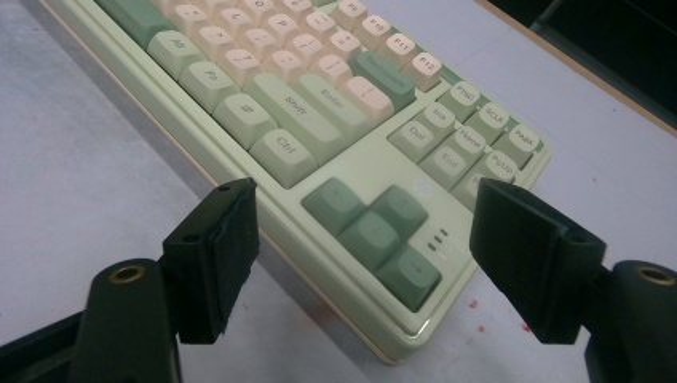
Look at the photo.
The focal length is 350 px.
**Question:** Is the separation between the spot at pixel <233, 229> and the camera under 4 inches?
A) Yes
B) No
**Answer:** A

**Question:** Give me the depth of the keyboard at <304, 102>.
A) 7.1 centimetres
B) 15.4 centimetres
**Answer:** B

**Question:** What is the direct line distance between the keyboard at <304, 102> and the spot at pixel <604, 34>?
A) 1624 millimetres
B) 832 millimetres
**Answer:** A

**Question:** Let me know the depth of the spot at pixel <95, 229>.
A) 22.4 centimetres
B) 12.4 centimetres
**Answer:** B

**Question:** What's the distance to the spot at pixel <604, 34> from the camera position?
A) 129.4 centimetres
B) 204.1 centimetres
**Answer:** A

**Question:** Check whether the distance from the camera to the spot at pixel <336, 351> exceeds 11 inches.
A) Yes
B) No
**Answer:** B

